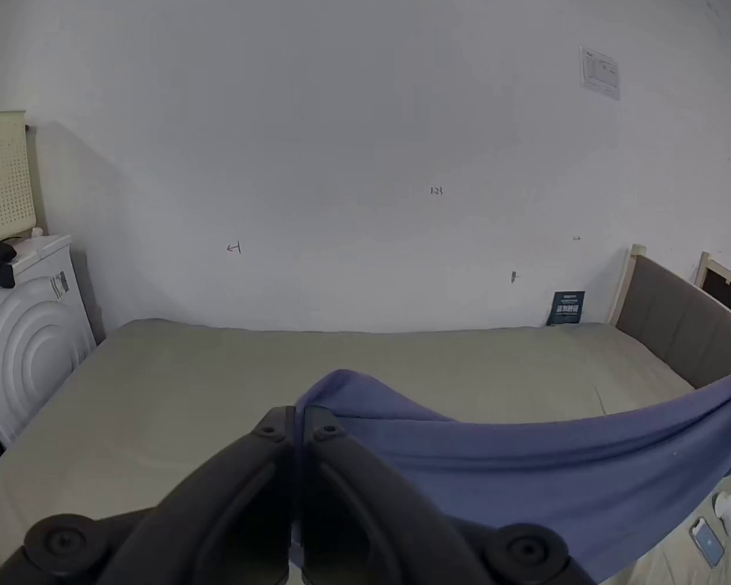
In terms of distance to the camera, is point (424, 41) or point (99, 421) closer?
point (99, 421)

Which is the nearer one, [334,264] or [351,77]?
[351,77]

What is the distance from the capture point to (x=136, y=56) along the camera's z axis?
2.232 feet

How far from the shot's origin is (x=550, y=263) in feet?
3.744

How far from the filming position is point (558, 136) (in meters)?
0.951

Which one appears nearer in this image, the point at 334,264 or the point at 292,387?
the point at 292,387

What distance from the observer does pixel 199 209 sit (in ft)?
3.031

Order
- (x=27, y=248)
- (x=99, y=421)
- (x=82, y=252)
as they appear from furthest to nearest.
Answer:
(x=82, y=252) → (x=27, y=248) → (x=99, y=421)

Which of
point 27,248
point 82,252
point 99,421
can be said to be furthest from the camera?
point 82,252

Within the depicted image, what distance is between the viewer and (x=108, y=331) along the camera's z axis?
106.7cm

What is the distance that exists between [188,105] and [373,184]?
619 mm

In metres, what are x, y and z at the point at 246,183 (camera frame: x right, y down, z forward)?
(-0.352, -0.329, 0.912)

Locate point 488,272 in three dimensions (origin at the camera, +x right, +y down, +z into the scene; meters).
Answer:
(0.436, -0.063, 1.125)

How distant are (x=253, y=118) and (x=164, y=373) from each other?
2.541 feet

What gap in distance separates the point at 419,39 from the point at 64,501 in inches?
56.70

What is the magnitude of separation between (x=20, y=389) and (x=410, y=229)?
128.6 centimetres

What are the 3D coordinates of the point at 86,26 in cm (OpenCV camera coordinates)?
(-89.4, -91.3, 57.7)

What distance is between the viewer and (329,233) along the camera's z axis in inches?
39.64

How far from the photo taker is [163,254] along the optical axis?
0.968 m

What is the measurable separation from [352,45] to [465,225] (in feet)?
2.144

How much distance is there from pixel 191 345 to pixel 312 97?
828 mm

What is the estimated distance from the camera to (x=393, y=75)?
2.726ft

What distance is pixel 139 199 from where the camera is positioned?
88.1 cm
